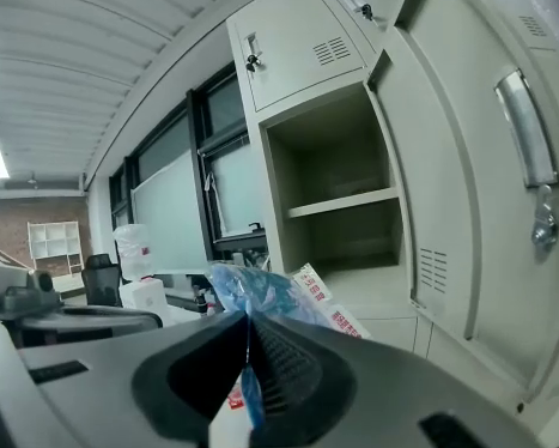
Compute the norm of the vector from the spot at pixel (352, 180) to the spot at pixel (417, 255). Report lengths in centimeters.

46.8 centimeters

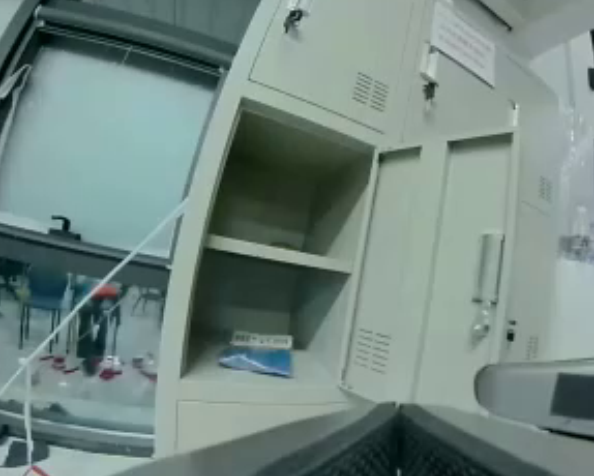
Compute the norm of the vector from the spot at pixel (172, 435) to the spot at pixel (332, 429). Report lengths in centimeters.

44.6 centimeters

